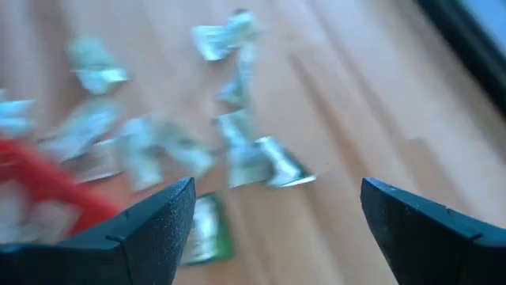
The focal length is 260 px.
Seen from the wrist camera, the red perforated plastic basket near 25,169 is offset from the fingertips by one hundred ninety-nine millimetres to the left.
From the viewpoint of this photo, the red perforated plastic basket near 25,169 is two hundred six millimetres away.
